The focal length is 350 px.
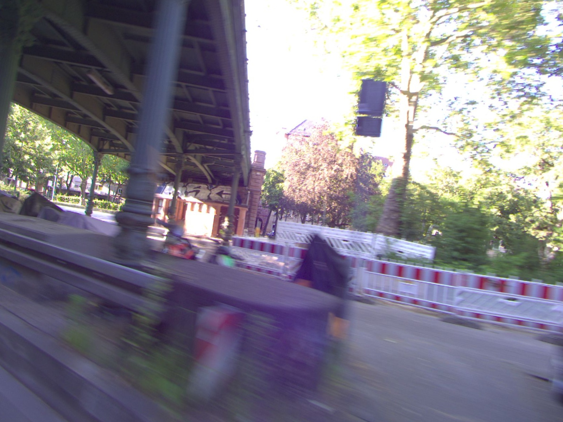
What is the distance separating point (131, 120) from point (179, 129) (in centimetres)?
235

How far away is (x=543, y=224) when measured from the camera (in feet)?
116

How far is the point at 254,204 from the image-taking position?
98.9 ft

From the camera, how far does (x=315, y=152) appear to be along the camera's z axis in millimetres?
37890

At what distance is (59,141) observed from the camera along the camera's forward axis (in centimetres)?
5842

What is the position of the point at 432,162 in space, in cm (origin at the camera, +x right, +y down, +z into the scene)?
(848, -263, 1957)

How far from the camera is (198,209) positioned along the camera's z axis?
93.5ft

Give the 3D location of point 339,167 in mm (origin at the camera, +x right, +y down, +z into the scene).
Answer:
(6116, -4417, 36616)

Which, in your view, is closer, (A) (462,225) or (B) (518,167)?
(A) (462,225)

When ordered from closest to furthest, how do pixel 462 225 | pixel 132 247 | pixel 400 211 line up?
pixel 132 247, pixel 462 225, pixel 400 211

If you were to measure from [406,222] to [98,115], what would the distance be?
14.7m

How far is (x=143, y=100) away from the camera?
370 cm

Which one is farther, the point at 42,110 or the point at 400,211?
the point at 42,110

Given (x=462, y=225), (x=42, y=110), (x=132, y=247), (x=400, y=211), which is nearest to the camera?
(x=132, y=247)

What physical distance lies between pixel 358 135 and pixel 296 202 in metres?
35.1

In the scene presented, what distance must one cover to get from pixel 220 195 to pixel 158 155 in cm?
2809

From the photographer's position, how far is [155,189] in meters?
3.71

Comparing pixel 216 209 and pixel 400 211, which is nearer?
pixel 400 211

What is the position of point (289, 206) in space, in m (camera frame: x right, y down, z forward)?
(0.88, -0.46, 40.13)

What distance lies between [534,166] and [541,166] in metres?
1.39

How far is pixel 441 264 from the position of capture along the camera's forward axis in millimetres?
11408

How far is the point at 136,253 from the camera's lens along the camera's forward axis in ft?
11.7

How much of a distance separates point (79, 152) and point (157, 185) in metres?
52.7
